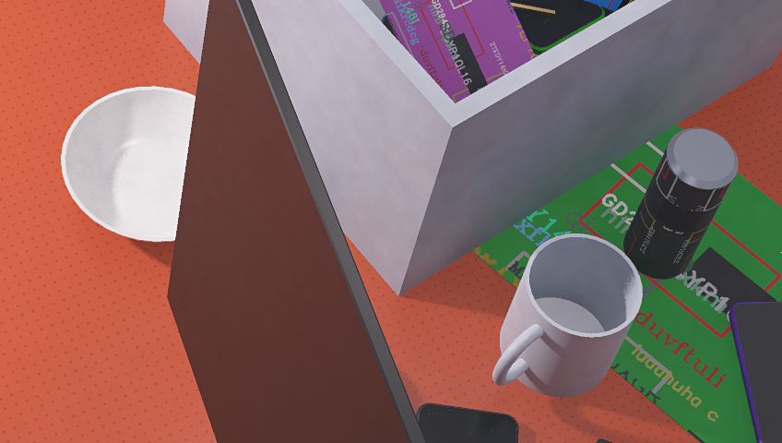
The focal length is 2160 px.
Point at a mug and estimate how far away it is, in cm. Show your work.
Pixel: (575, 300)
Endpoints: (539, 393), (602, 239)
Size in pixels = √((602 − 539)² + (393 − 239)²) = 166 px
True size ≈ 12.2 cm
Depth = focal length × true size ÷ size in pixels = 2160 × 12.2 ÷ 166 = 158.7 cm
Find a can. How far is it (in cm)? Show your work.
Pixel: (680, 202)
Endpoints: (647, 187), (711, 219)
Size in pixels = √((711 − 647)² + (219 − 187)²) = 72 px
True size ≈ 5.2 cm
Depth = focal length × true size ÷ size in pixels = 2160 × 5.2 ÷ 72 = 156.0 cm
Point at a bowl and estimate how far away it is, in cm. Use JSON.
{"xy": [131, 161], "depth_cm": 162.0}
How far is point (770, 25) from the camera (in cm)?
169.3
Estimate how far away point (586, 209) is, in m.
1.667
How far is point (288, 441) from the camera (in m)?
1.203
